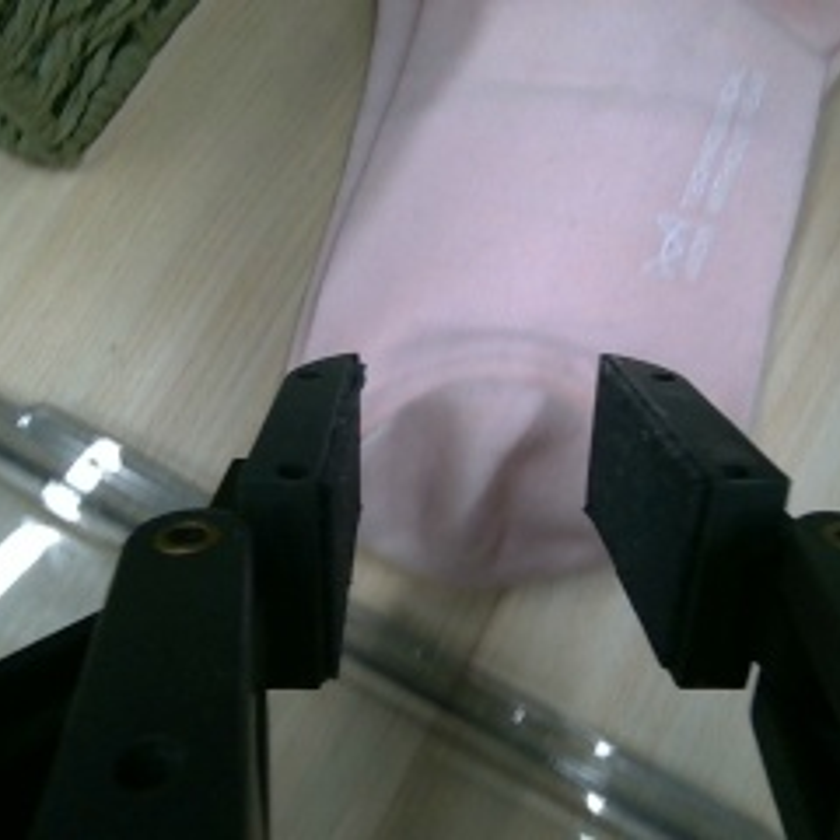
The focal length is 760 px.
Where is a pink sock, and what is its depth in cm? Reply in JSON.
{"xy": [568, 197], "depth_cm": 14.7}
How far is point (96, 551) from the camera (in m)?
0.133
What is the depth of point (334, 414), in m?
0.088
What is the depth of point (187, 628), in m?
0.061
